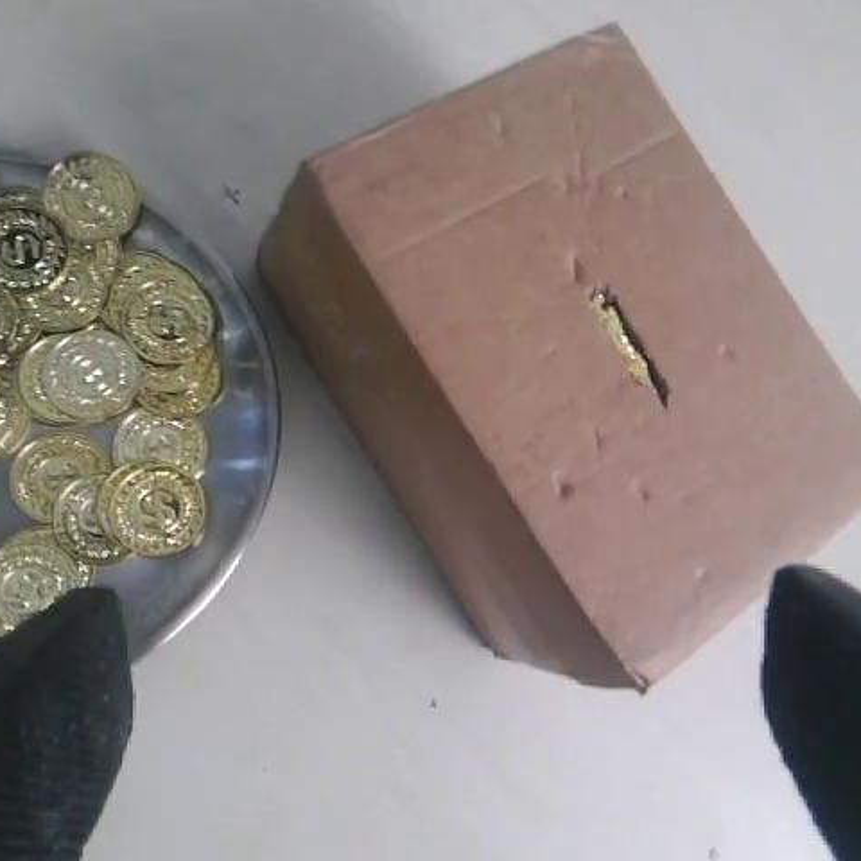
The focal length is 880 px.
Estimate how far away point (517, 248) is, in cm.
28.8
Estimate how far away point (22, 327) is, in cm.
33.1
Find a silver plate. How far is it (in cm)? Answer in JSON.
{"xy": [165, 592], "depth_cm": 32.3}
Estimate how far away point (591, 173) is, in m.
0.304
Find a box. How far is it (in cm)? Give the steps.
Location: (591, 393)
Edge pixels: (410, 113), (733, 615)
Size in the image = √((733 - 410)² + (615 - 113)²) = 597 px
Actual size ≈ 19.0 cm
Distance from the camera = focal length · actual size / size in the image = 880 · 19.0 / 597 = 28.0 cm
